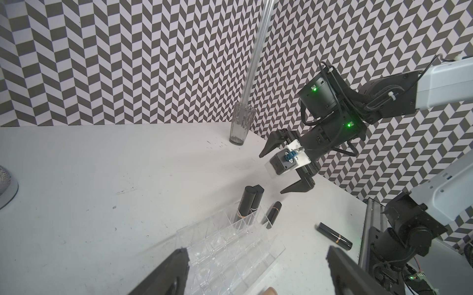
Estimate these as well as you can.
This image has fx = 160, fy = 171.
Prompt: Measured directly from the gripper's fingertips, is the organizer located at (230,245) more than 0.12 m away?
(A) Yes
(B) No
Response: A

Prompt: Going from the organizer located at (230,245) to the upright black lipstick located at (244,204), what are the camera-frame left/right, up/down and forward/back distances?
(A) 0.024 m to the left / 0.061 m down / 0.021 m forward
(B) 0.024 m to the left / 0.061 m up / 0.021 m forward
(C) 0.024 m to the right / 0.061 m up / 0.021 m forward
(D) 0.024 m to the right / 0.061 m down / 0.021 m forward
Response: C

